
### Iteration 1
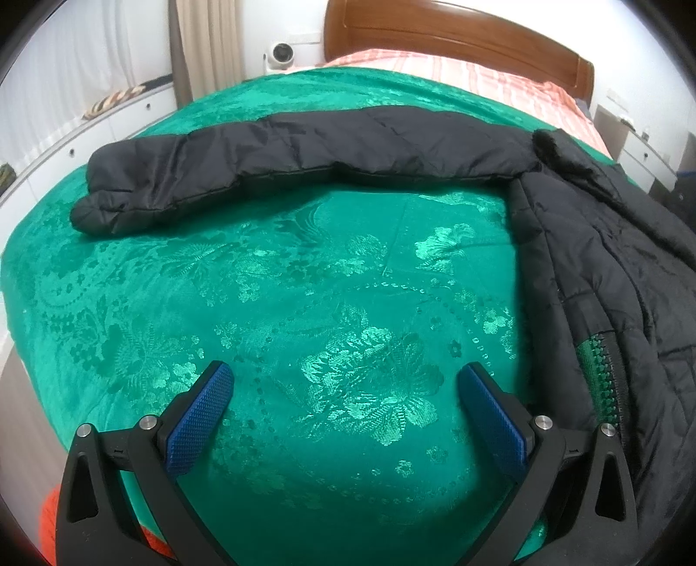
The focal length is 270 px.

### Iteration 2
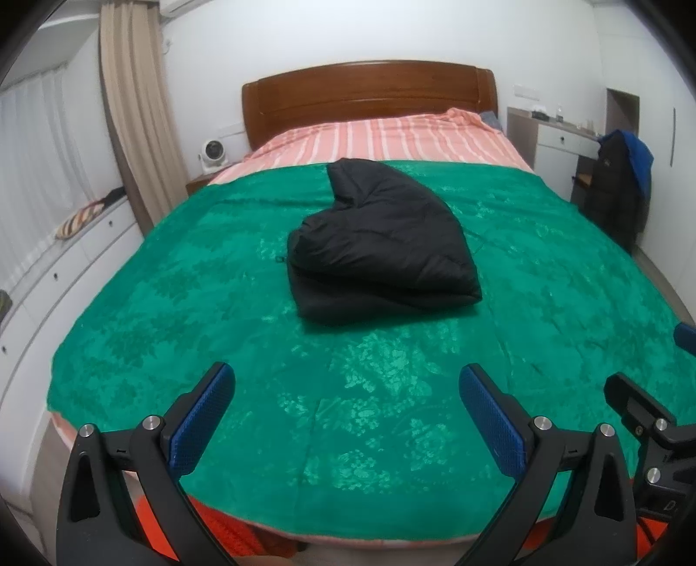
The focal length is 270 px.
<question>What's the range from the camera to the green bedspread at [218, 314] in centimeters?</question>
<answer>45.4cm from the camera.</answer>
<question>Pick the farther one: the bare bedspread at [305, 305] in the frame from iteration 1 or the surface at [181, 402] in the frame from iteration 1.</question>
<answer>The bare bedspread at [305, 305] in the frame from iteration 1 is the farther one.</answer>
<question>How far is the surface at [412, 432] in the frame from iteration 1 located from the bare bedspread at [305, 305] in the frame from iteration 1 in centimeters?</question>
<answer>approx 8.3cm</answer>
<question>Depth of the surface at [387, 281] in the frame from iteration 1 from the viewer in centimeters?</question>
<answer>That's 15.1cm.</answer>
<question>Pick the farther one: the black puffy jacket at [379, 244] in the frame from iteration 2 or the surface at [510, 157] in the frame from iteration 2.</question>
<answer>The farther one is the surface at [510, 157] in the frame from iteration 2.</answer>
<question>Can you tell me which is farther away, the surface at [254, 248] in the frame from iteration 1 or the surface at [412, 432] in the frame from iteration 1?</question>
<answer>The surface at [254, 248] in the frame from iteration 1 is deeper.</answer>
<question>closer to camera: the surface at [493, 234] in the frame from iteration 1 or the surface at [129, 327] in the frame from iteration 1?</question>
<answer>Closer: the surface at [129, 327] in the frame from iteration 1</answer>
